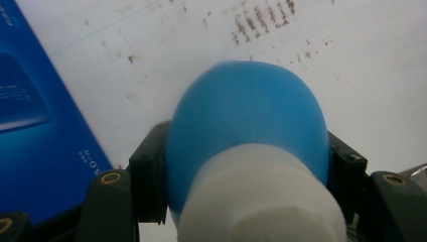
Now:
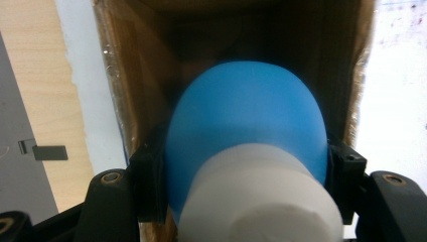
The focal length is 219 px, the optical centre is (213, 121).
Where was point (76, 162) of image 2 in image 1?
out of view
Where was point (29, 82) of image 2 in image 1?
out of view
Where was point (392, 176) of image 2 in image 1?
on the gripper
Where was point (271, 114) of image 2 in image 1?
moved
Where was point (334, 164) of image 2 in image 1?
on the gripper
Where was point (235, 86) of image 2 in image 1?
moved
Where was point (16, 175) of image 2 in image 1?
out of view
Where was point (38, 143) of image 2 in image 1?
out of view
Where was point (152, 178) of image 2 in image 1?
on the gripper
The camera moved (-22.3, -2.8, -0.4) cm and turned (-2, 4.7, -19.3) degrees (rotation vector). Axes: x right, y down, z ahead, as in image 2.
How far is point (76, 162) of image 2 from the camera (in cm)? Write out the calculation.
In image 1: out of view, so can't triangulate
Depth ≈ 29.6 cm
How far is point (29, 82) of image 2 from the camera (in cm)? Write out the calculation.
In image 1: out of view, so can't triangulate
Depth ≈ 26.6 cm
